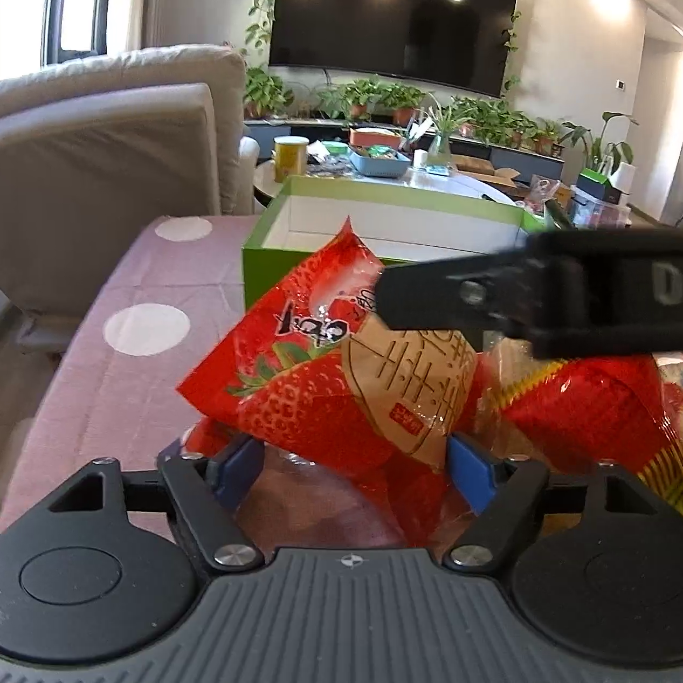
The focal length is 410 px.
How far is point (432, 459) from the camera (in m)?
0.149
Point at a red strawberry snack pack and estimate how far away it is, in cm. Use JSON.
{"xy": [311, 374], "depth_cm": 14.1}
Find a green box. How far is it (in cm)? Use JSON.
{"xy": [407, 224], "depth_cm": 43.5}
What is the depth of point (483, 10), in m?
1.891
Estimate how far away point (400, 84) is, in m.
2.161
